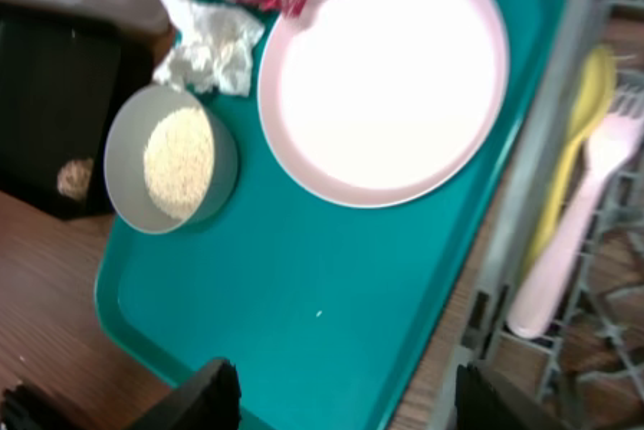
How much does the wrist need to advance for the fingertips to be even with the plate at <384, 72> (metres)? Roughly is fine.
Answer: 0.29
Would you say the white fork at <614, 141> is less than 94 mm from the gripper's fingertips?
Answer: Nope.
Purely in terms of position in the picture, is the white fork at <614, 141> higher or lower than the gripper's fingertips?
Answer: Higher.
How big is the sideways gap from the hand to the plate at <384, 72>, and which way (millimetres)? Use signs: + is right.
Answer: 26
